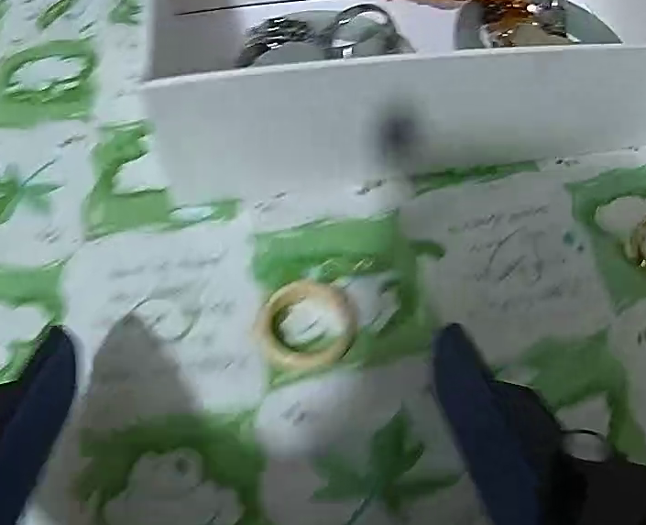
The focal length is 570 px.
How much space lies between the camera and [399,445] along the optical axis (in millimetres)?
123

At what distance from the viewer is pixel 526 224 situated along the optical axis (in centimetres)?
15.5

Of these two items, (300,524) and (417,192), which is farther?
(417,192)

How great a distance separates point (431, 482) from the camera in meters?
0.118

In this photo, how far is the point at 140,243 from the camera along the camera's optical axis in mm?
146

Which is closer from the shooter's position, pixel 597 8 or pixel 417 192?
pixel 417 192

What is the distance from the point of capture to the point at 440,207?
15.7 cm

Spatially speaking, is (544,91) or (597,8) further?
(597,8)

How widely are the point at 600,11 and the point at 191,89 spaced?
0.623ft

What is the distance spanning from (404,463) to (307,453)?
0.022m

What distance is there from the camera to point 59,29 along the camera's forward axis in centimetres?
19.2

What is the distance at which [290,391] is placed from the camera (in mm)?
129

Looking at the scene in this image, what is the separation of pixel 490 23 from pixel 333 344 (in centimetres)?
12.8

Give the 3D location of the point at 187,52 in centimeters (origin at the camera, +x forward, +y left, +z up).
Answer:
(18.6, 4.8, 7.4)

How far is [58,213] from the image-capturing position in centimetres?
14.9

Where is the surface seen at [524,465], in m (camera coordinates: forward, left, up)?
(0.077, -0.030, -0.031)

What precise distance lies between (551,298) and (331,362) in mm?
61
